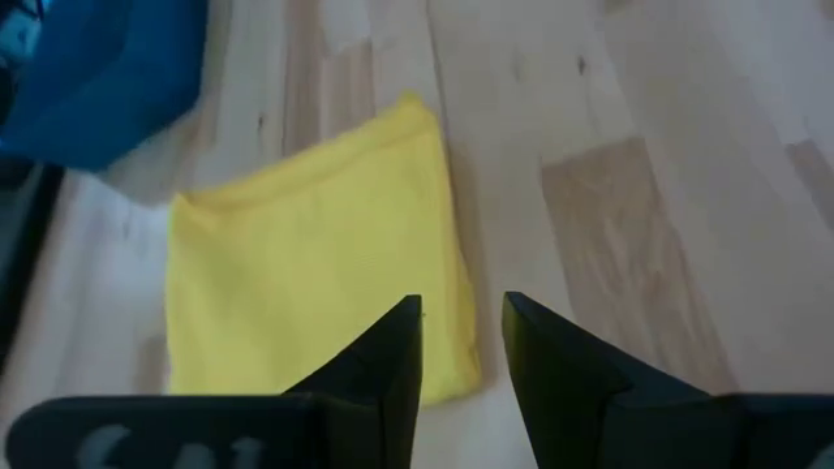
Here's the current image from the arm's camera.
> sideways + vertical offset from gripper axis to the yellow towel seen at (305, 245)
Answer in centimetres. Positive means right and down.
(-8.1, 3.6)
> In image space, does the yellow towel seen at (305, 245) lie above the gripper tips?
yes
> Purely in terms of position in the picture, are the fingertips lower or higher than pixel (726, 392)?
higher
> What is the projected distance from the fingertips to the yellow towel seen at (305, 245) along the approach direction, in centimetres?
14.2
